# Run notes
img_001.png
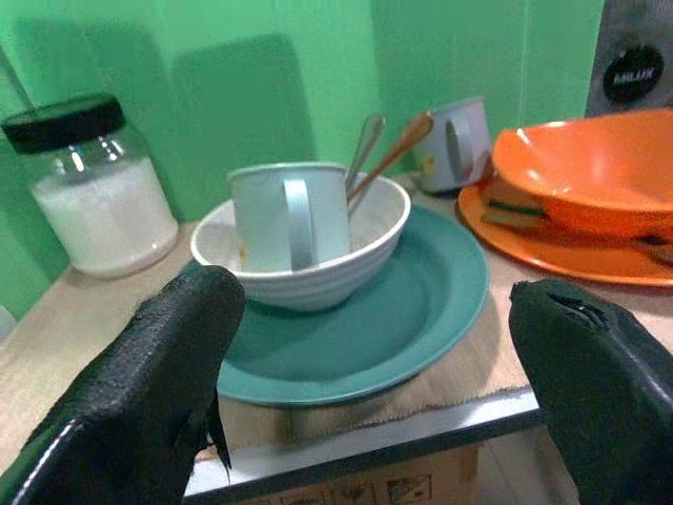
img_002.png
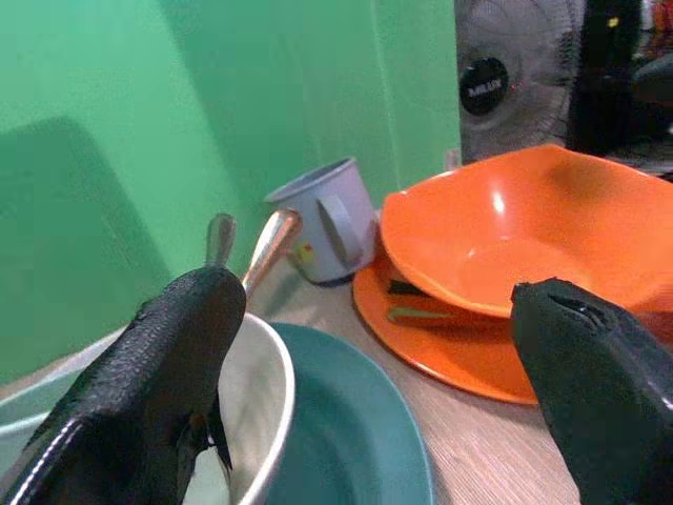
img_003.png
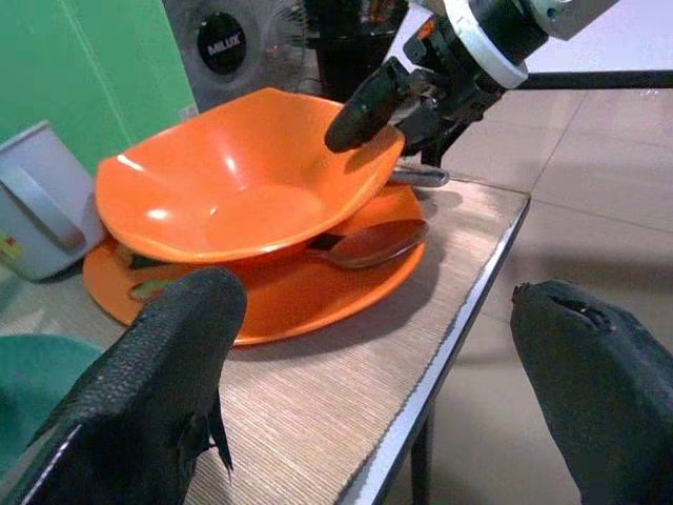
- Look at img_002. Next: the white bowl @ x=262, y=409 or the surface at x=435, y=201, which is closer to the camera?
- The white bowl @ x=262, y=409
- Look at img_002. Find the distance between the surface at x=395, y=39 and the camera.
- 38.7 cm
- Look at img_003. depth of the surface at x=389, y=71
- 25.0 cm
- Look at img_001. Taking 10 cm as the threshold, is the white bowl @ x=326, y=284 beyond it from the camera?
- Yes
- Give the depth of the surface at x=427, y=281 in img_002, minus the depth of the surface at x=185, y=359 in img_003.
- 18.5 cm
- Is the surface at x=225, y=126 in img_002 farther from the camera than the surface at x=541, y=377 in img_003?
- Yes
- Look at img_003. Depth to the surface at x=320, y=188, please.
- 32.4 cm
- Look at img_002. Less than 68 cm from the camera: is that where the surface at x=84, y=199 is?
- Yes
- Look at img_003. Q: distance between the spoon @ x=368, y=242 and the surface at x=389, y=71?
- 10.5 cm
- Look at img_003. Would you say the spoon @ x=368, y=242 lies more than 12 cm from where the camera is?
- Yes
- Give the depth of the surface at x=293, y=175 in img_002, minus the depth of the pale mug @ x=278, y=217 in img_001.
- 14.7 cm
